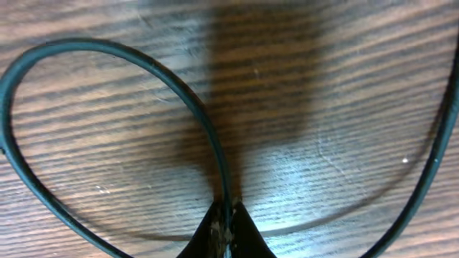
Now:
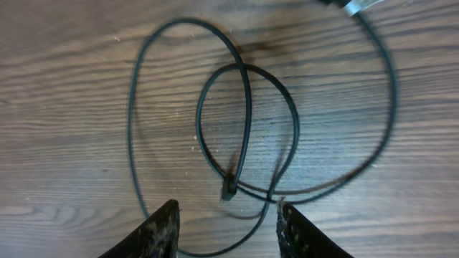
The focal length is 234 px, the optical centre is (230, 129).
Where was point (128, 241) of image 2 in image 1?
on the gripper
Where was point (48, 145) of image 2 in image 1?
out of view
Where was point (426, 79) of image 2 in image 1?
out of view
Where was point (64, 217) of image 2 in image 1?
out of view
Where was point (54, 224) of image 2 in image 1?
out of view
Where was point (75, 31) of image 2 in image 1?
out of view
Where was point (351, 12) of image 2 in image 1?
out of view
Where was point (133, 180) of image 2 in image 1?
out of view
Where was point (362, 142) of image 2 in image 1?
out of view
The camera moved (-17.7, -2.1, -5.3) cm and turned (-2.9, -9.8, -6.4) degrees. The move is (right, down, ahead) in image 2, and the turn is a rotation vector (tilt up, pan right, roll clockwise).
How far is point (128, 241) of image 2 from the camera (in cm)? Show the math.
In image 1: it moves with the camera, so can't triangulate
Estimated depth ≈ 6.0 cm
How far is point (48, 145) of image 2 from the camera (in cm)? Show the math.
In image 1: out of view, so can't triangulate
Estimated depth ≈ 22.5 cm
